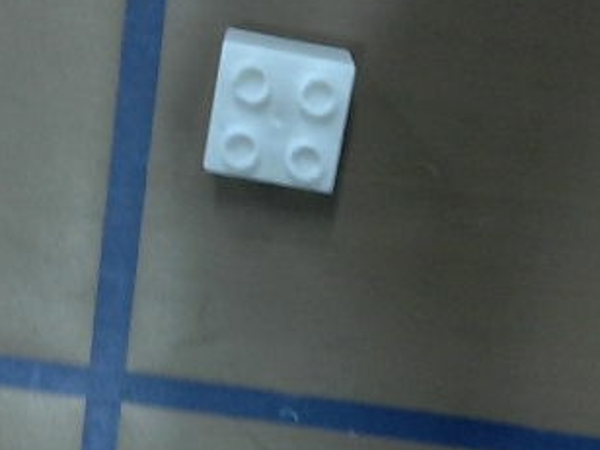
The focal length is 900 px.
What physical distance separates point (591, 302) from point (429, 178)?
0.054 metres

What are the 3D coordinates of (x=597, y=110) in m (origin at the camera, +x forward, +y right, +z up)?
(0.217, 0.072, 0.028)

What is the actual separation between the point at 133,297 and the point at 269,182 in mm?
46

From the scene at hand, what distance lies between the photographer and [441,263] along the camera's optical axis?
23.0 cm

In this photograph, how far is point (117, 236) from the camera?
0.226m

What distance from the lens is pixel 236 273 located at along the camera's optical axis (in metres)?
0.230

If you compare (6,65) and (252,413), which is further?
(252,413)

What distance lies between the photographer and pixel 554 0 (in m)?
0.208

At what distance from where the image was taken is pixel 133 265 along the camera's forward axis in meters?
0.229

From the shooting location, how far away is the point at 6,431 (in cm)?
24.3

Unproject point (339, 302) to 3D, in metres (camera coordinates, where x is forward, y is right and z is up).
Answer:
(0.233, 0.010, -0.020)

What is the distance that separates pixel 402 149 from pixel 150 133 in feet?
0.201

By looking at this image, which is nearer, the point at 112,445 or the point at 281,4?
the point at 281,4

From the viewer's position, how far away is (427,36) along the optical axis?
21.0cm

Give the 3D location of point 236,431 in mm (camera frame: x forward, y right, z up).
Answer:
(245, -17, -54)

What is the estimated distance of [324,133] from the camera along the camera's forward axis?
8.36 inches

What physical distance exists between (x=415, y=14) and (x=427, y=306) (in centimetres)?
7.5

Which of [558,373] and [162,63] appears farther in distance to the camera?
[558,373]

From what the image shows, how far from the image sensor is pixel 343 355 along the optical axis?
0.238 m

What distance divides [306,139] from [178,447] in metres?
0.092

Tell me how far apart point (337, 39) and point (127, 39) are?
50 millimetres
